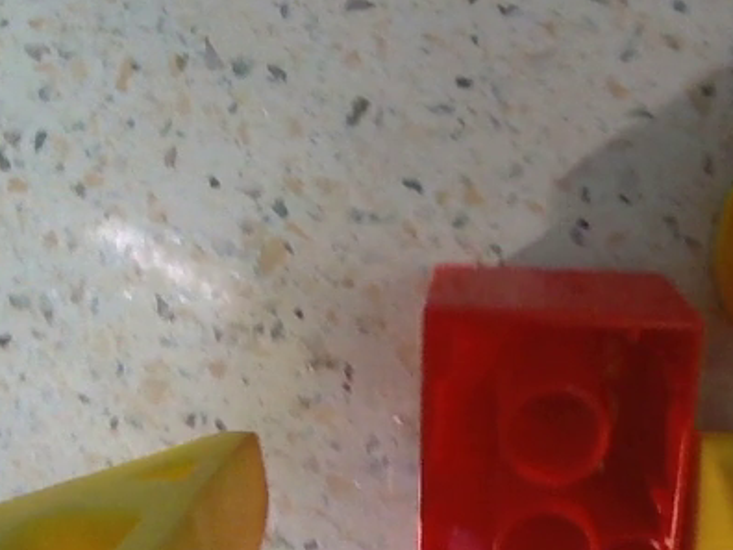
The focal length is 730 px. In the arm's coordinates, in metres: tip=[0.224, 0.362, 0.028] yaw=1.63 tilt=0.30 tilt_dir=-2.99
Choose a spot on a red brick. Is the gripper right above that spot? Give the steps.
Red brick: pixel (559, 443)
Where the gripper would land: (470, 469)
Error right in the picture: about 0.010 m
Error up in the picture: about 0.006 m
Picture right, in the arm's axes = (cos(yaw), sin(yaw)) = (cos(1.63), sin(1.63)) = (-0.059, 0.998)
Picture up, in the arm's axes = (-sin(yaw), cos(yaw)) = (-0.998, -0.059)
Move = error right * picture right + error up * picture up = 0.010 * (-0.059, 0.998) + 0.006 * (-0.998, -0.059) = (-0.007, 0.010) m
Target = tip + move = (0.224, 0.362) + (-0.007, 0.010) = (0.217, 0.372) m
Distance to move = sqrt((-0.007)^2 + 0.010^2) = 0.012 m
Lined up (within 0.02 m)? 0.012 < 0.02, so yes
